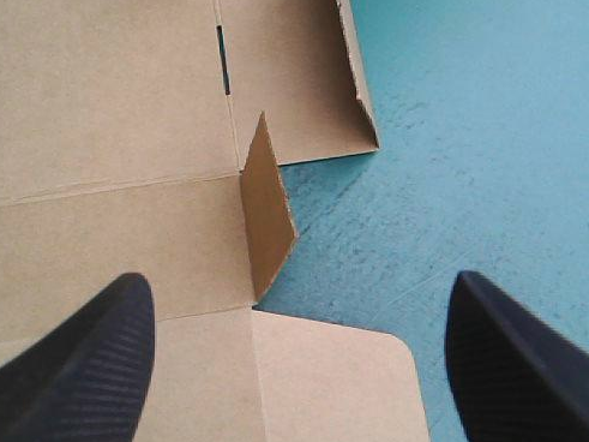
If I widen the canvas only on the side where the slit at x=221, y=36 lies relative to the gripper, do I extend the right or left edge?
Left.
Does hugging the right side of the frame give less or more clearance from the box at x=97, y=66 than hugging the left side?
More.
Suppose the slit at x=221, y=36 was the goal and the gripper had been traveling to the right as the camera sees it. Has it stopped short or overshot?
Overshot.
